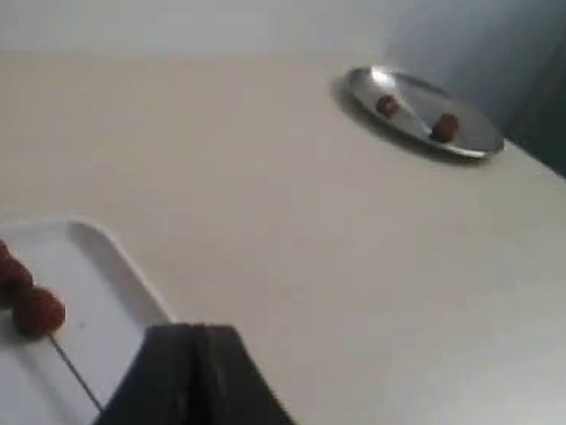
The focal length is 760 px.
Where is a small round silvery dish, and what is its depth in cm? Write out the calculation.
Location: (408, 103)
Edges: (349, 74), (499, 150)
Span in pixels = √((499 − 349)² + (150 − 74)²) = 168 px
True span ≈ 19.7 cm
Depth = focal length × true span ÷ span in pixels = 760 × 19.7 ÷ 168 = 89.1 cm
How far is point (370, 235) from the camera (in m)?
0.64
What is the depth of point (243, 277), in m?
0.54
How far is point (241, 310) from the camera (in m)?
0.51
